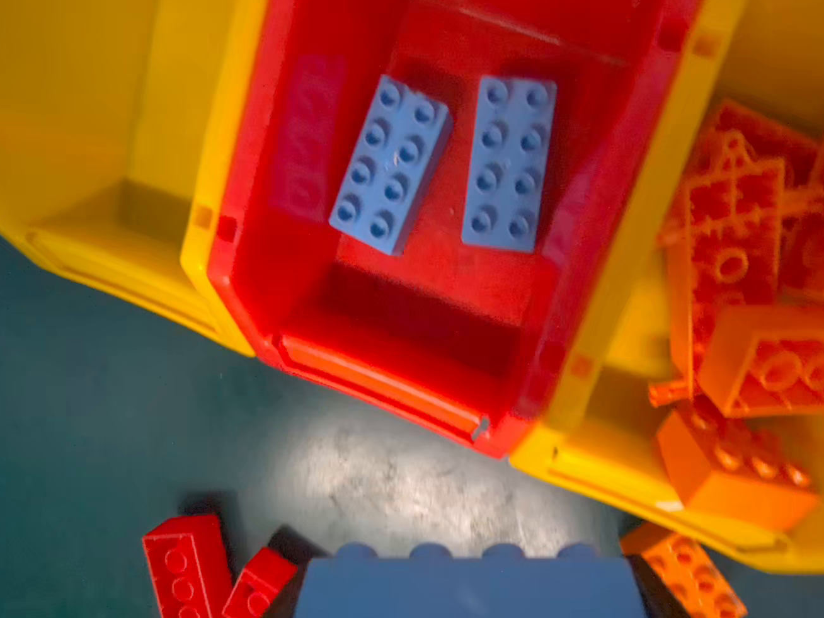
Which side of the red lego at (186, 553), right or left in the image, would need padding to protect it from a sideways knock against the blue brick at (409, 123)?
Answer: Right
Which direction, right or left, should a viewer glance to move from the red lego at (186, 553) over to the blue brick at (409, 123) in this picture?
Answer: Right
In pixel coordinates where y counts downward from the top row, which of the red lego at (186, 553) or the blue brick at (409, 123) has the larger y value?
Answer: The red lego
